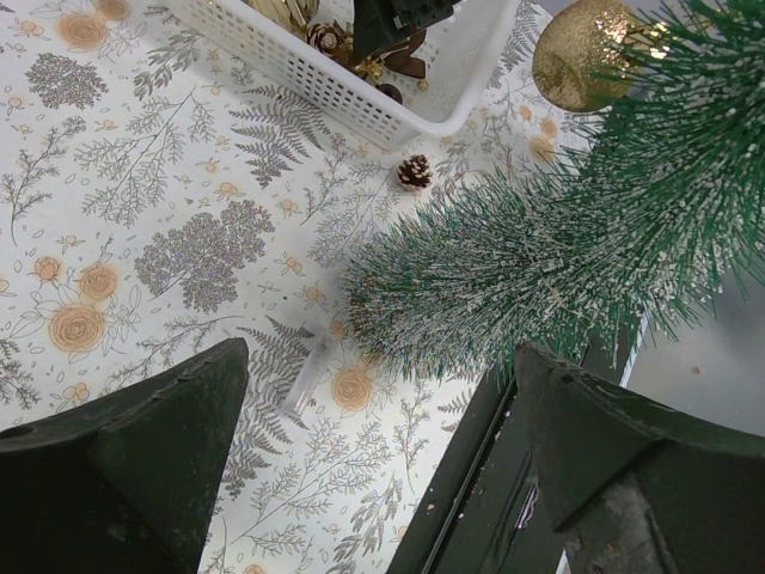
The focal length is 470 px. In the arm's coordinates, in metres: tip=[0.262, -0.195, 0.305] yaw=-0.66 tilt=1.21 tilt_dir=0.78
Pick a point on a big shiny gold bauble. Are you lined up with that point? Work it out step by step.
Big shiny gold bauble: pixel (577, 47)
Going straight down, the gripper lands at: (268, 411)
Error right in the image ≈ 0.053 m
Error up in the image ≈ 0.099 m
Image right, in the arm's axes = (cos(yaw), sin(yaw)) = (cos(-0.66), sin(-0.66)) = (0.790, -0.613)
Image up, in the arm's axes = (-sin(yaw), cos(yaw)) = (0.613, 0.790)
Move = error right * image right + error up * image up = 0.053 * (0.790, -0.613) + 0.099 * (0.613, 0.790) = (0.103, 0.046) m
New position = tip + move = (0.262, -0.195) + (0.103, 0.046) = (0.365, -0.149) m
Distance to move = sqrt(0.103^2 + 0.046^2) = 0.113 m
Lined up (within 0.02 m)? 0.113 >= 0.02, so no
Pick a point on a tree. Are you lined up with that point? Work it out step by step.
Tree: pixel (604, 257)
Going straight down, the gripper lands at: (268, 411)
Error right in the image ≈ 0.083 m
Error up in the image ≈ 0.039 m
Image right, in the arm's axes = (cos(yaw), sin(yaw)) = (cos(-0.66), sin(-0.66)) = (0.790, -0.613)
Image up, in the arm's axes = (-sin(yaw), cos(yaw)) = (0.613, 0.790)
Move = error right * image right + error up * image up = 0.083 * (0.790, -0.613) + 0.039 * (0.613, 0.790) = (0.089, -0.020) m
New position = tip + move = (0.262, -0.195) + (0.089, -0.020) = (0.351, -0.215) m
Distance to move = sqrt(0.089^2 + (-0.020)^2) = 0.091 m
Lined up (within 0.02 m)? 0.091 >= 0.02, so no
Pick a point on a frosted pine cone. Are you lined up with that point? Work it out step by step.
Frosted pine cone: pixel (415, 178)
Going straight down, the gripper lands at: (268, 411)
Error right in the image ≈ 0.129 m
Error up in the image ≈ 0.245 m
Image right, in the arm's axes = (cos(yaw), sin(yaw)) = (cos(-0.66), sin(-0.66)) = (0.790, -0.613)
Image up, in the arm's axes = (-sin(yaw), cos(yaw)) = (0.613, 0.790)
Move = error right * image right + error up * image up = 0.129 * (0.790, -0.613) + 0.245 * (0.613, 0.790) = (0.252, 0.114) m
New position = tip + move = (0.262, -0.195) + (0.252, 0.114) = (0.514, -0.081) m
Distance to move = sqrt(0.252^2 + 0.114^2) = 0.277 m
Lined up (within 0.02 m)? 0.277 >= 0.02, so no
